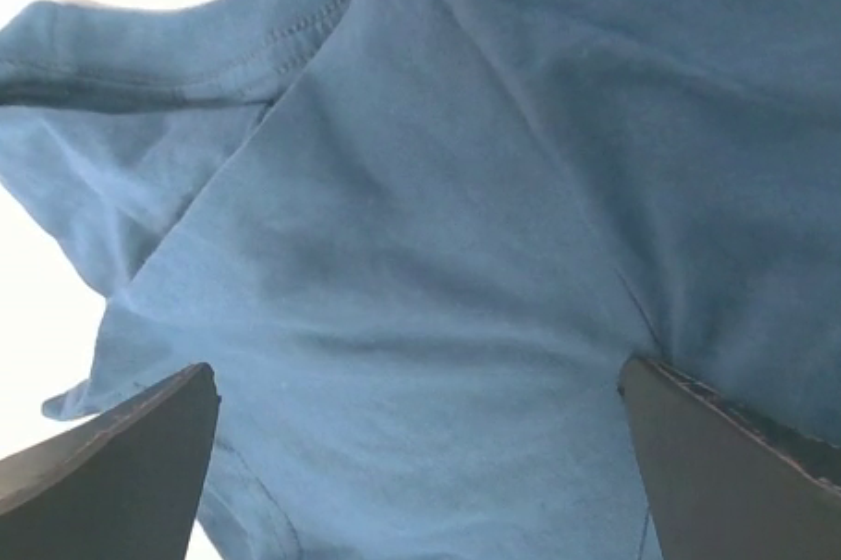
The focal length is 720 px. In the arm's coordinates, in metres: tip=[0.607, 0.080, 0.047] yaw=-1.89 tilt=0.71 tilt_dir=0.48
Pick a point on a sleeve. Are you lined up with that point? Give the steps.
Sleeve: at (111, 163)
Spot straight below the gripper: (452, 351)
Error right in the image: about -0.099 m
Error up in the image: about 0.033 m
Image right, in the arm's axes = (cos(yaw), sin(yaw)) = (cos(-1.89), sin(-1.89)) = (-0.314, -0.949)
Image up, in the arm's axes = (-sin(yaw), cos(yaw)) = (0.949, -0.314)
Move = error right * image right + error up * image up = -0.099 * (-0.314, -0.949) + 0.033 * (0.949, -0.314) = (0.062, 0.084) m
Target = tip + move = (0.607, 0.080) + (0.062, 0.084) = (0.669, 0.164) m
Distance to move = sqrt(0.062^2 + 0.084^2) = 0.104 m
Lined up (within 0.02 m)? 0.104 >= 0.02, so no
